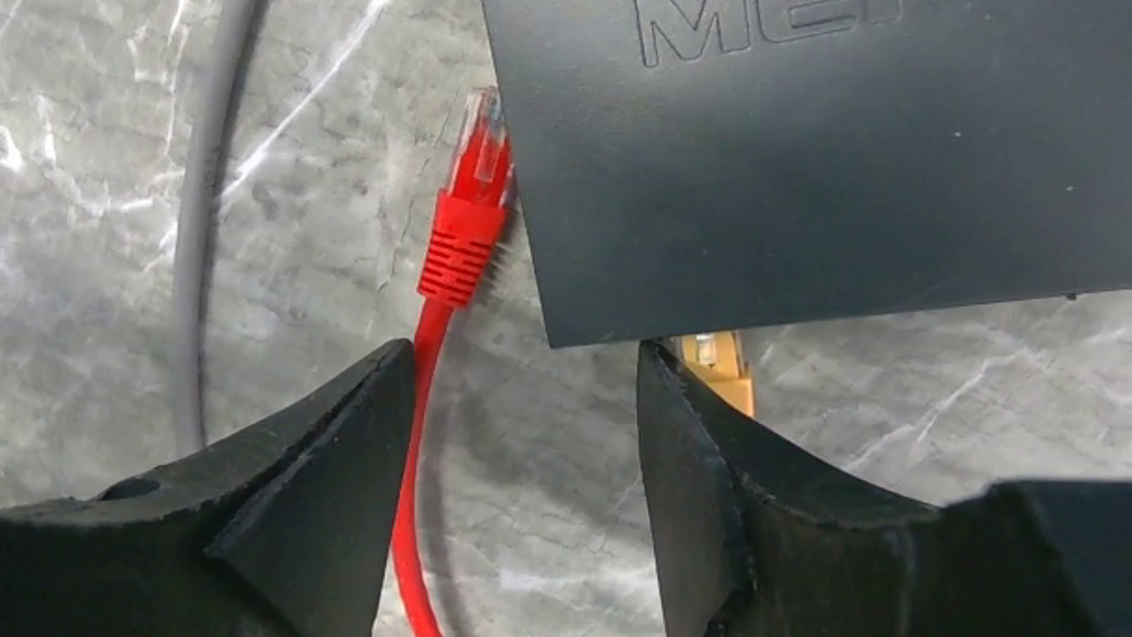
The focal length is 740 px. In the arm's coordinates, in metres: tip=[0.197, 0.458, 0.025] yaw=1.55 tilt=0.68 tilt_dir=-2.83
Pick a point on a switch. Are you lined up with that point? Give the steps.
Switch: pixel (815, 71)
Going straight down, the gripper lands at: (536, 345)
Gap right in the image ≈ 0.051 m
Gap up in the image ≈ 0.056 m
Image right, in the arm's axes = (cos(yaw), sin(yaw)) = (cos(1.55), sin(1.55)) = (0.021, 1.000)
Image up, in the arm's axes = (-sin(yaw), cos(yaw)) = (-1.000, 0.021)
Move = gap right × image right + gap up × image up = 0.051 × (0.021, 1.000) + 0.056 × (-1.000, 0.021) = (-0.055, 0.052) m
New position = tip + move = (0.197, 0.458) + (-0.055, 0.052) = (0.142, 0.510) m
Length of the move = √((-0.055)² + 0.052²) = 0.076 m
Lined up (within 0.02 m)? 0.076 ≥ 0.02, so no
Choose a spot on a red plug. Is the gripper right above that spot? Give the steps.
Red plug: pixel (469, 210)
Going straight down, the gripper lands at: (536, 345)
Gap right in the image ≈ -0.011 m
Gap up in the image ≈ 0.031 m
Image right, in the arm's axes = (cos(yaw), sin(yaw)) = (cos(1.55), sin(1.55)) = (0.021, 1.000)
Image up, in the arm's axes = (-sin(yaw), cos(yaw)) = (-1.000, 0.021)
Move = gap right × image right + gap up × image up = -0.011 × (0.021, 1.000) + 0.031 × (-1.000, 0.021) = (-0.031, -0.010) m
New position = tip + move = (0.197, 0.458) + (-0.031, -0.010) = (0.166, 0.448) m
Length of the move = √((-0.031)² + (-0.010)²) = 0.033 m
Lined up (within 0.02 m)? 0.033 ≥ 0.02, so no
